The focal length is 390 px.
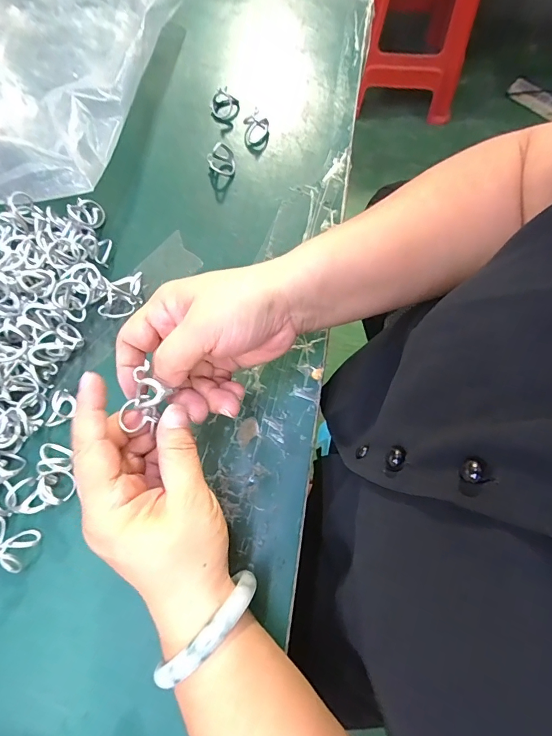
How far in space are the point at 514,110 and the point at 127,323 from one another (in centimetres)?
174.0

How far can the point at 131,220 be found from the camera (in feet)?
1.189

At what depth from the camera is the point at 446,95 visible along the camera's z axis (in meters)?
1.298

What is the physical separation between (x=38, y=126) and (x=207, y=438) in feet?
1.121

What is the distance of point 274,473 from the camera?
0.283 metres

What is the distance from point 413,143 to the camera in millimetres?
1371

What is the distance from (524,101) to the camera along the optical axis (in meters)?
1.386

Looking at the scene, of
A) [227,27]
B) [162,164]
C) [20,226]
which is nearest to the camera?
[20,226]

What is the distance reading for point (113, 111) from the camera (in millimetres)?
330

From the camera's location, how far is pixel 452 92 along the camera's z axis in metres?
1.300

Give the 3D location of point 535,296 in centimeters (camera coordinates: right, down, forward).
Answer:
(11.4, -3.1, 17.3)

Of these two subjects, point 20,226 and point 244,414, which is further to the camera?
point 20,226

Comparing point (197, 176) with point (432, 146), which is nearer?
point (197, 176)

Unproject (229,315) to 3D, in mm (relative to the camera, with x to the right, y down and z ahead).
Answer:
(-25, -28, 213)

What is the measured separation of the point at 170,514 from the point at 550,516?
0.162 metres

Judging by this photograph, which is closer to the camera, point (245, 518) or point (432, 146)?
point (245, 518)

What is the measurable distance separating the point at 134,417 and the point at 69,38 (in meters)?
0.403

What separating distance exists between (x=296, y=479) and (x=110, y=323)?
7.68 inches

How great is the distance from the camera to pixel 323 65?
16.21 inches

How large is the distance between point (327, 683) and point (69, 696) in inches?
7.72

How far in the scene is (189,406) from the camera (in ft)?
0.768

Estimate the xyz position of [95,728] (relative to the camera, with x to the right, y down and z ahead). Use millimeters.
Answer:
(-110, 220, 241)

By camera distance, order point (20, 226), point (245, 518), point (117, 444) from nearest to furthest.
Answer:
point (117, 444), point (245, 518), point (20, 226)
